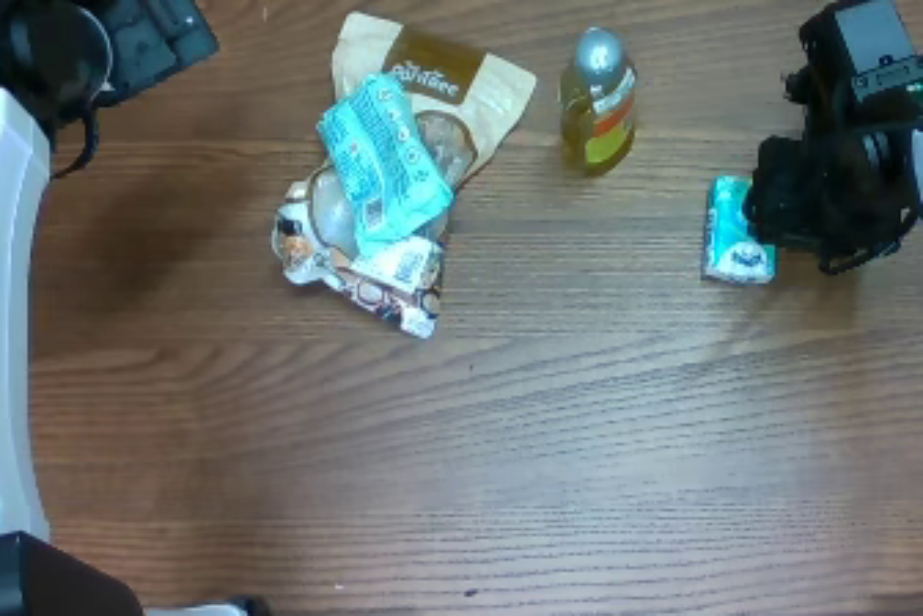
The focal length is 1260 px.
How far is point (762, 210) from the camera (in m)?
0.813
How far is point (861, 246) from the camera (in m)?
0.825
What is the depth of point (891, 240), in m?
0.833
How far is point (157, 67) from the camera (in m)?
0.681
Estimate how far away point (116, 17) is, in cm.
67.6
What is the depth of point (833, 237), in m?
0.820
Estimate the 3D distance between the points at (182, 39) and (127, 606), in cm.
33.3
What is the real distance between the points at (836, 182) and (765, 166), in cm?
5.7
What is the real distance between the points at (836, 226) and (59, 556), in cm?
51.8
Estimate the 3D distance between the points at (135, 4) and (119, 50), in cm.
2.7
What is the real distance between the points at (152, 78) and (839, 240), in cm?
43.5
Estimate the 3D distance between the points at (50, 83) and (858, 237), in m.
0.507
